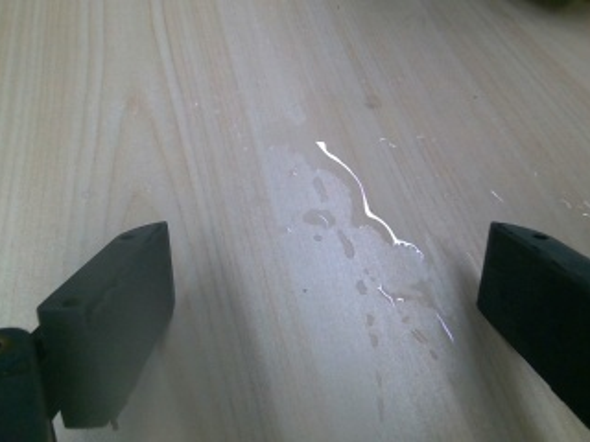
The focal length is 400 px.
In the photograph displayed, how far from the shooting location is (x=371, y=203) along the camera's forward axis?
11.7 centimetres

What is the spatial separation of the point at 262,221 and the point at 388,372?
51 mm

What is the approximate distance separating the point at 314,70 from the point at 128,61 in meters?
0.07

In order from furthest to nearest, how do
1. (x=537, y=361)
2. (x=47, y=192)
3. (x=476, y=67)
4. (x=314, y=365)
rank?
(x=476, y=67), (x=47, y=192), (x=314, y=365), (x=537, y=361)

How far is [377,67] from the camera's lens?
146mm

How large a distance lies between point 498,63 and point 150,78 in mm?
127

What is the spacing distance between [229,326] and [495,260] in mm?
63

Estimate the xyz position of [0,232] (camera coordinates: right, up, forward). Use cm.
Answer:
(-8.4, -0.3, 11.2)

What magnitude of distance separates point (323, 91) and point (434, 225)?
0.06m

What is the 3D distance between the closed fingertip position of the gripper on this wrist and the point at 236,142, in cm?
4.4

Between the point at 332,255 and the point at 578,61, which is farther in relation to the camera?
the point at 578,61

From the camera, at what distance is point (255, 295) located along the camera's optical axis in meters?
0.10

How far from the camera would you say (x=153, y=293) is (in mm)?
77

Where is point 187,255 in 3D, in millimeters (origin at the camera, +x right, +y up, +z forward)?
(-29, -9, 109)

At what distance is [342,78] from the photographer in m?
0.14

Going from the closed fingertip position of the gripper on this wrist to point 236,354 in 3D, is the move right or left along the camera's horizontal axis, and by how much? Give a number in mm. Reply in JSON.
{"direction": "left", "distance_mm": 22}

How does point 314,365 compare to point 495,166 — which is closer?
point 314,365

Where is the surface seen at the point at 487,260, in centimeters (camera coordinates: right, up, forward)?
(4.2, -0.9, 8.8)

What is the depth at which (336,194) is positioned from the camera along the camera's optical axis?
0.12 m

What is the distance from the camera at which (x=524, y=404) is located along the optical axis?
0.09 metres

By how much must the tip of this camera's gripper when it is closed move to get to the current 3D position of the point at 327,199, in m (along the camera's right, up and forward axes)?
(0.002, 0.013, 0.005)

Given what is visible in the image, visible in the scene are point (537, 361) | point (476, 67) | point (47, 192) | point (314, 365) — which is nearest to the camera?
point (537, 361)

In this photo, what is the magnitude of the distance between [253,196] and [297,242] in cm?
2.0

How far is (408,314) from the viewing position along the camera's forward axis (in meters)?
0.10

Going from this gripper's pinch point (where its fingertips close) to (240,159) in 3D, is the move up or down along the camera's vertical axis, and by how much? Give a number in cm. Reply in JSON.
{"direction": "up", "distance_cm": 2.6}

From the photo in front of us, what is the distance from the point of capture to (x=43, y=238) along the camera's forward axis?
11.1 cm

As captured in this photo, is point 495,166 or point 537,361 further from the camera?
point 495,166
